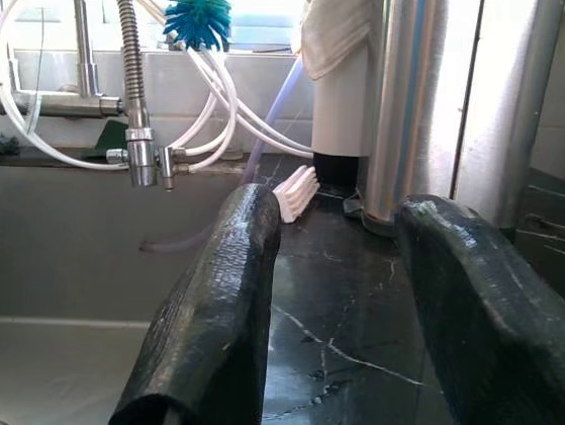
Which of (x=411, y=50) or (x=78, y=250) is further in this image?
(x=78, y=250)

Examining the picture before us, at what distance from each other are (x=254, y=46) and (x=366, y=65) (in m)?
0.243

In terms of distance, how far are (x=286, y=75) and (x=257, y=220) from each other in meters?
0.440

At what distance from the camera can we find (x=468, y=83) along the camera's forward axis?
0.266 meters

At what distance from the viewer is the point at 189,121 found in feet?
1.689

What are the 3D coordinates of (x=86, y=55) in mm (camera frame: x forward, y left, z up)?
(461, 232, 185)

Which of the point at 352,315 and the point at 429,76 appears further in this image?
the point at 429,76

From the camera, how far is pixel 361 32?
0.353 metres

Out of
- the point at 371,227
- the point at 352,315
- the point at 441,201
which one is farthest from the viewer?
the point at 371,227

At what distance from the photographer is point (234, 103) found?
396 mm

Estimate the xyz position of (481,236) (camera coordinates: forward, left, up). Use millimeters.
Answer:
(71, -35, -4)

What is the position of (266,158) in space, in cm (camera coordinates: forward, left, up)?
(48.0, 2.0, 6.5)

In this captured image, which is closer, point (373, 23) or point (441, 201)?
point (441, 201)

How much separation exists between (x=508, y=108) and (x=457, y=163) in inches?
1.95

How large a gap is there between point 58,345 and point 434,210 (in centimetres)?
57.3

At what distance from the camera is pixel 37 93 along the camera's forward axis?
0.439 meters

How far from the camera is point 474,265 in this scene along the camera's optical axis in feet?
0.212

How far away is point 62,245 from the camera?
52.0 cm

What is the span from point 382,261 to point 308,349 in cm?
10.6

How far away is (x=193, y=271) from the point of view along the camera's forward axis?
65mm

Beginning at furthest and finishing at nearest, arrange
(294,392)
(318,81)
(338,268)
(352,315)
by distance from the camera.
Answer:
(318,81) → (338,268) → (352,315) → (294,392)

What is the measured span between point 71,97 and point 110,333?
12.25 inches

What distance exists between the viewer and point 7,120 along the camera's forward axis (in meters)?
0.497
